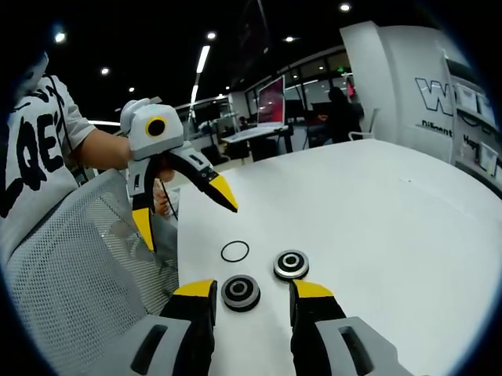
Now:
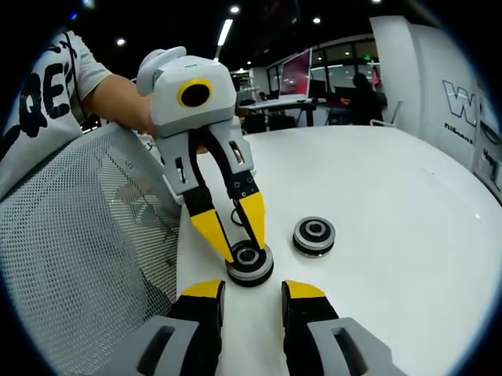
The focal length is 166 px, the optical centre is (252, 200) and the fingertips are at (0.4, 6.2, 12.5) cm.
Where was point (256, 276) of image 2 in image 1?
[246, 303]
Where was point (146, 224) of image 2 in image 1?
[141, 258]
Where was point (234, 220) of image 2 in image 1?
[224, 257]
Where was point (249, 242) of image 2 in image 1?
[239, 276]
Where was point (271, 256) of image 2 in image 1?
[257, 286]
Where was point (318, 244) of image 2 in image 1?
[294, 273]
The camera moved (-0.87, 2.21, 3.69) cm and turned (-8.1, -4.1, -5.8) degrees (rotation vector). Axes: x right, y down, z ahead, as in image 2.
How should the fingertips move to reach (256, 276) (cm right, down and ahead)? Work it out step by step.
In image 1: (246, 303)
Lens distortion: too large to triangulate
Depth ≈ 12.3 cm
Right of the camera ≈ 0.3 cm
Down from the camera ≈ 6.1 cm
Offset = (right, down, depth) - fingertips = (0.3, 6.1, 12.3) - (0.4, 6.2, 12.5) = (-0.1, -0.1, -0.2) cm
Between the fingers? yes
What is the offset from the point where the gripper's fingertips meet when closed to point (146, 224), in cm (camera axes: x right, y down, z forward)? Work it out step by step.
In image 1: (141, 258)
Lens distortion: too large to triangulate
Depth ≈ 16.6 cm
Right of the camera ≈ -12.6 cm
Down from the camera ≈ 2.9 cm
Offset = (right, down, depth) - fingertips = (-12.6, 2.9, 16.6) - (0.4, 6.2, 12.5) = (-13.0, -3.3, 4.1) cm
Between the fingers? no
